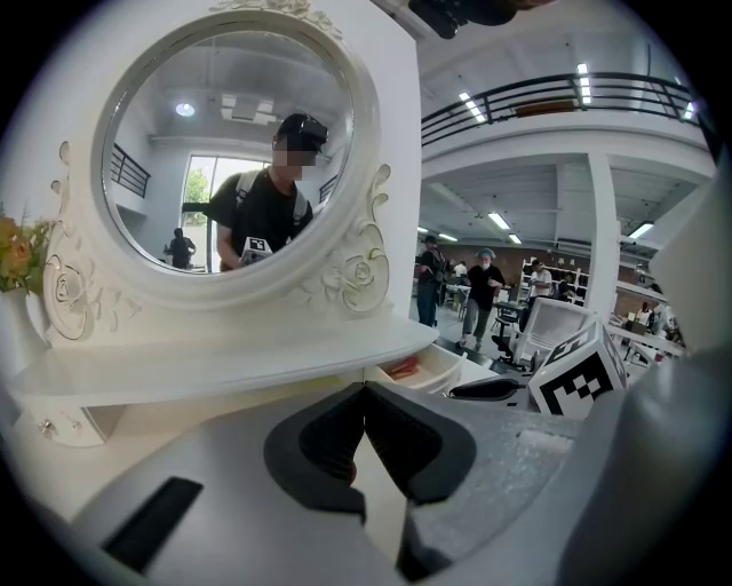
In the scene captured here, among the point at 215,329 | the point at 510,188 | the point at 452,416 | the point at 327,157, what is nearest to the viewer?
the point at 452,416

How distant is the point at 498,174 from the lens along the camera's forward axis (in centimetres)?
182.8

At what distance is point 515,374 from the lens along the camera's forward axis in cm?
17.9

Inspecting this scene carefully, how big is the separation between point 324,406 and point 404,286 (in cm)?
43.2

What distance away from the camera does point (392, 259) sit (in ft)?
1.411

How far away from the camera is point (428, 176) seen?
2.242m

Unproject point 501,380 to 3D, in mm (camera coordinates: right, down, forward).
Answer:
(179, 114, 181)

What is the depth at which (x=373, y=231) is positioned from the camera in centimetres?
32.6

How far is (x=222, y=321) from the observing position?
0.690 feet

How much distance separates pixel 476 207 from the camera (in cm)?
318.4

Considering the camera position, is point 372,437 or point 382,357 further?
point 382,357

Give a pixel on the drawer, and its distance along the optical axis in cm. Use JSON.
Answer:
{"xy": [422, 372], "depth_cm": 31.4}

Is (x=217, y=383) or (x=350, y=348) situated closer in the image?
(x=217, y=383)

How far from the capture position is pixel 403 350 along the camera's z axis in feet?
0.808

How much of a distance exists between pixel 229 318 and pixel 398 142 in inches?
20.17

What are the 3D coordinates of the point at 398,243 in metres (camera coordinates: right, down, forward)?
(0.084, -0.133, 0.434)

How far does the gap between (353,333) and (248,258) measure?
8.27 inches

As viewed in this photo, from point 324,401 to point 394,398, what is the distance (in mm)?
36
